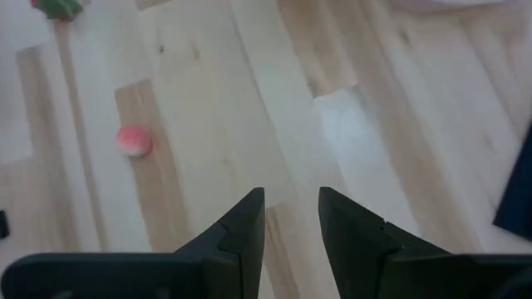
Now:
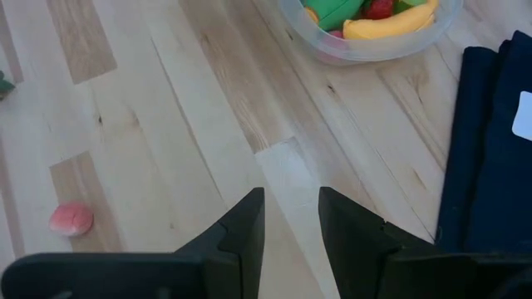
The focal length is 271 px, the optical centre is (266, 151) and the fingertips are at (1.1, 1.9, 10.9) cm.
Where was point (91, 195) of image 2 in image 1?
[151, 121]
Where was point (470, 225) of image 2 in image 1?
out of view
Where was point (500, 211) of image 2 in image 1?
out of view
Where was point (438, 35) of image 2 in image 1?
out of view
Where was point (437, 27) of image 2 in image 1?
out of view
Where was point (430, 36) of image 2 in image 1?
out of view
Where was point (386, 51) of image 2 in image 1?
out of view
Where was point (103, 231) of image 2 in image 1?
[160, 157]
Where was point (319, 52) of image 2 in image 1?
out of view
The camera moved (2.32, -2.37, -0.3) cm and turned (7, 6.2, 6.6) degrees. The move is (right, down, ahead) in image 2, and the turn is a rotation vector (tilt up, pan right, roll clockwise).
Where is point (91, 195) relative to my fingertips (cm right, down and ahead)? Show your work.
Same point in image 1: (151, 121)
Lens distortion: small
With the camera's turn undone = (151, 121) rotated by (-7, -6.2, -6.6) degrees = (114, 169)
Shift in y = 169 − 195 = -26 px
Pixels from centre = 169 − 151 = 18 px
Depth = (focal length × move down − pixels from centre × move ahead) ÷ shift = (271 × (-2.37) − 18 × (-0.3)) ÷ (-26) = (-642.27 − (-5.4)) ÷ (-26) = -636.87 ÷ (-26) = 24.5 cm
Right of the camera ≈ -16.0 cm
Down from the camera ≈ 4.0 cm
From the fingertips = (right, down, depth) − fingertips = (-16.0, 4.0, 24.5) − (1.1, 1.9, 10.9) = (-17.1, 2.1, 13.6) cm
Is that point where the fingertips would close? no
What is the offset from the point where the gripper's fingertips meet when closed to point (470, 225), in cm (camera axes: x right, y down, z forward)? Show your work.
Same point in image 1: out of view, so can't triangulate
Depth by eye ≈ 23.6 cm
Right of the camera = (x − centre x) × depth ÷ focal length = (470 − 266) × 23.6 ÷ 271 = 17.8 cm
Down from the camera = (y − centre y) × depth ÷ focal length = (225 − 151) × 23.6 ÷ 271 = 6.4 cm
From the fingertips = (right, down, depth) − fingertips = (17.8, 6.4, 23.6) − (1.1, 1.9, 10.9) = (16.7, 4.5, 12.7) cm
Is that point where the fingertips would close? no
